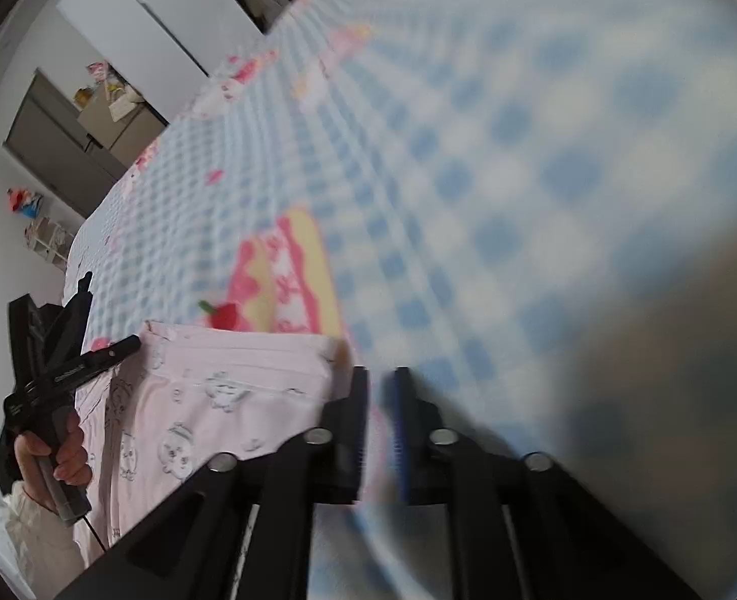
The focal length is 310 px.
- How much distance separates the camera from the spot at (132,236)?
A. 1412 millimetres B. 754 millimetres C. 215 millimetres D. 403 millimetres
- D
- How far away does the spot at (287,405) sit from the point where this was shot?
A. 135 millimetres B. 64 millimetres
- A
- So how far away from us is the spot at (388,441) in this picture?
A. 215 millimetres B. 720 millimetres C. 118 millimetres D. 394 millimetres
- C
